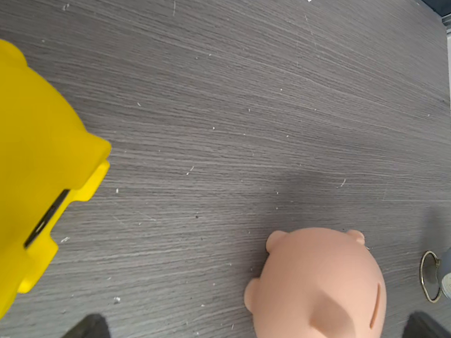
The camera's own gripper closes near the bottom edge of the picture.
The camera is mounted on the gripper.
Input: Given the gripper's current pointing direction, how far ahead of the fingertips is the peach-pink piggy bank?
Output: 92 millimeters.
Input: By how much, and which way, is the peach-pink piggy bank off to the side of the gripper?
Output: Right 48 millimeters.
